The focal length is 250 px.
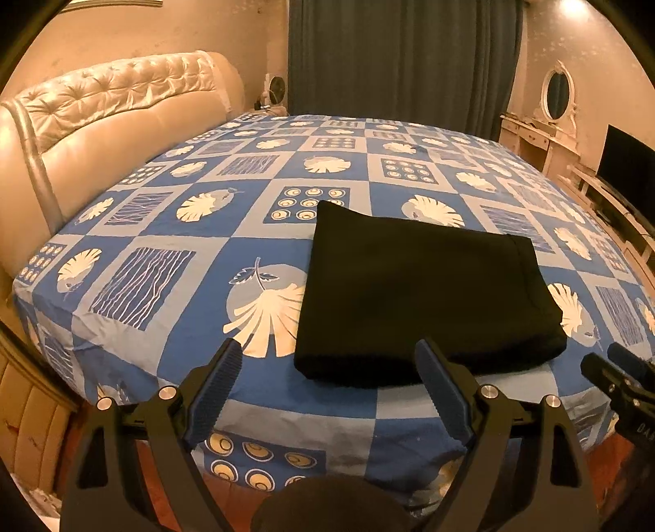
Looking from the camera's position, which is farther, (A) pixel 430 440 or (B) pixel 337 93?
(B) pixel 337 93

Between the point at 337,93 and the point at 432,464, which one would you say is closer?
the point at 432,464

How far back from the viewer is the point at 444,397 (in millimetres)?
79

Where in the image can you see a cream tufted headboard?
(102, 114)

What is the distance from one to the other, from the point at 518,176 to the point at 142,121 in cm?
154.7

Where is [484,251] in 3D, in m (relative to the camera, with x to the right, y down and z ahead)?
(0.187, -0.026, 0.257)

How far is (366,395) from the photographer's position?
0.649ft

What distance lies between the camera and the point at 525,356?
0.19m

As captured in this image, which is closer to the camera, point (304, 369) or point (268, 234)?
point (304, 369)

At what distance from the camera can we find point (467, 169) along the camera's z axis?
2.226ft

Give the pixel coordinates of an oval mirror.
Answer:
(552, 110)

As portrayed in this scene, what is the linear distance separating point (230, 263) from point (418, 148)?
0.80 m

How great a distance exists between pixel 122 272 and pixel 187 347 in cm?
21.7

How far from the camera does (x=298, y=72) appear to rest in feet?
7.11

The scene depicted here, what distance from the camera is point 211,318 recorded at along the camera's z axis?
0.838 ft

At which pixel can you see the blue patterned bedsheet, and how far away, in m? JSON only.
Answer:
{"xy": [163, 286], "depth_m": 0.289}

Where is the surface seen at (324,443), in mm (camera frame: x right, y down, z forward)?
(-3, 151, 185)

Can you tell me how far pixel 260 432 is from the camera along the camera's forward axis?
19.0 centimetres

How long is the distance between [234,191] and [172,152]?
25.53 inches

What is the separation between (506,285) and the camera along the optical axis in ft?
0.74
